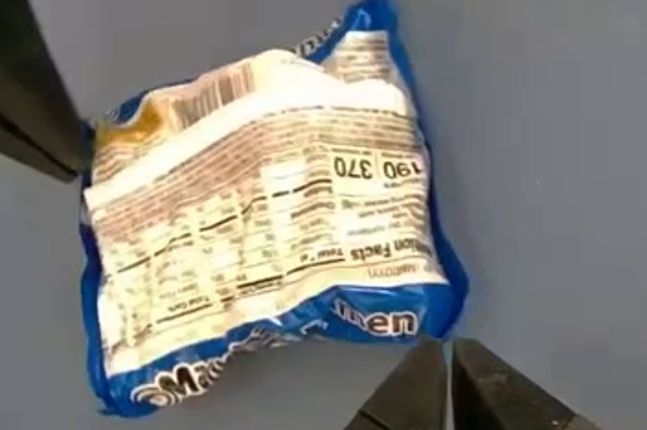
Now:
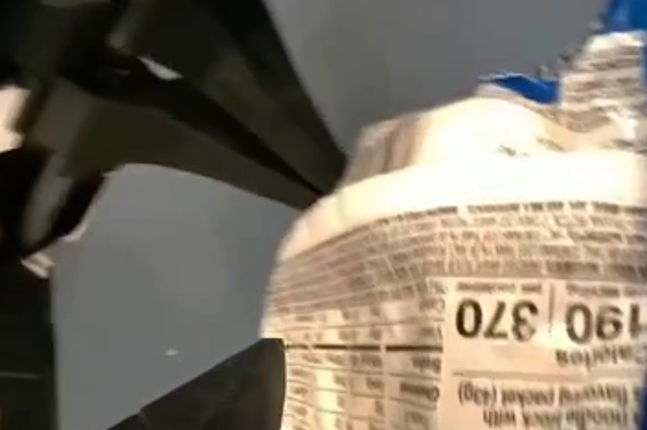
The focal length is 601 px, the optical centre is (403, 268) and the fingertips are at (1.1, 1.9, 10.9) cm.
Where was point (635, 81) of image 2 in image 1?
[381, 57]
